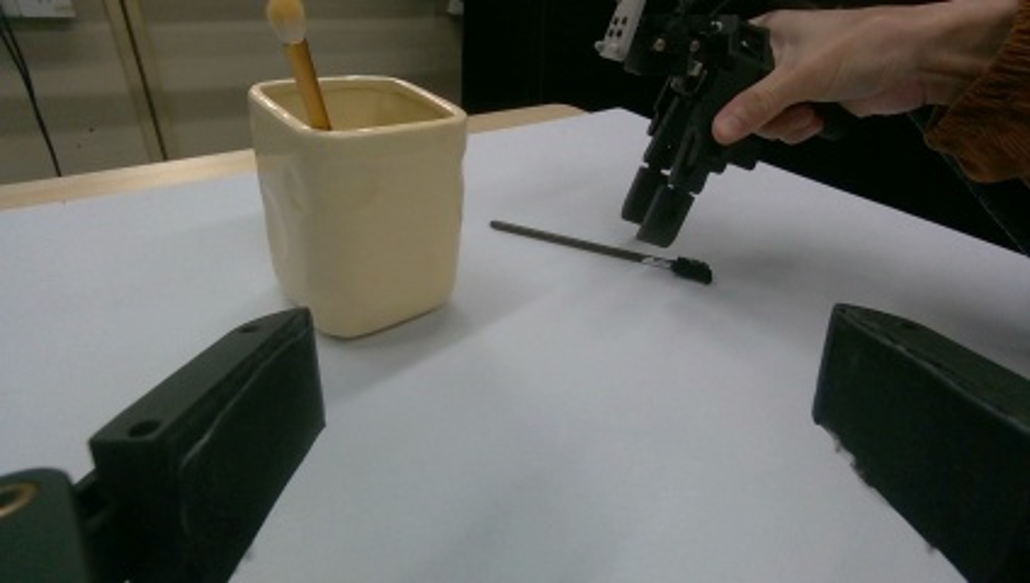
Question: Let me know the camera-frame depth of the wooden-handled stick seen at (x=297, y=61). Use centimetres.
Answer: About 18.6 centimetres.

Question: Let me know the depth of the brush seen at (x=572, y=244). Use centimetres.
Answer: About 38.0 centimetres.

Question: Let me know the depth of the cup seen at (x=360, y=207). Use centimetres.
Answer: About 22.4 centimetres.

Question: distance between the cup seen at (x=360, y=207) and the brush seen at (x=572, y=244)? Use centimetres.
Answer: My estimate is 18.9 centimetres.

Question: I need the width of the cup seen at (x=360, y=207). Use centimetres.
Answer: Probably around 9.6 centimetres.

